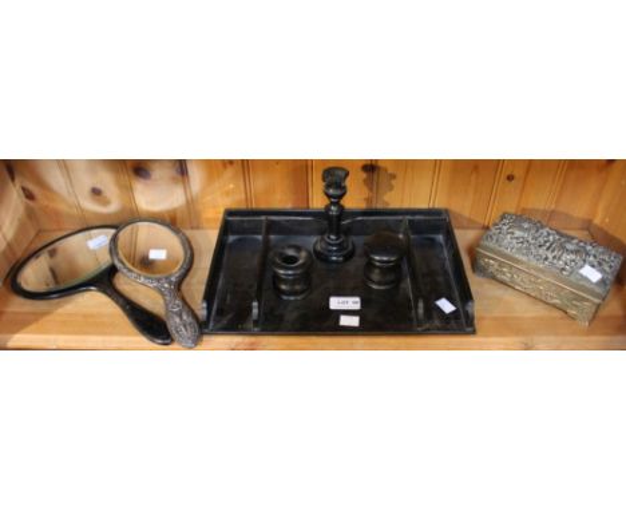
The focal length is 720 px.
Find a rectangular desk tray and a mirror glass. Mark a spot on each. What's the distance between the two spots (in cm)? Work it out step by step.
Rectangular desk tray: at (312, 313), depth ~ 78.4 cm
Mirror glass: at (67, 261), depth ~ 84.4 cm
Difference in the image plane ~ 29.3 cm
Depth difference = 84.4 - 78.4 = 6.0 cm
Total distance = sqrt(difference in the image plane**2 + depth difference**2) = sqrt(29.3**2 + 6.0**2) = 29.9 cm
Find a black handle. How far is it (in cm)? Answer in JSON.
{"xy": [135, 312], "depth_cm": 78.2}
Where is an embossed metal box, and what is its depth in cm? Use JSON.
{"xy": [547, 265], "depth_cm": 76.5}
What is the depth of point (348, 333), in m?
0.759
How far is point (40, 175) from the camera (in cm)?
85.6
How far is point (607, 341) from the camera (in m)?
0.753
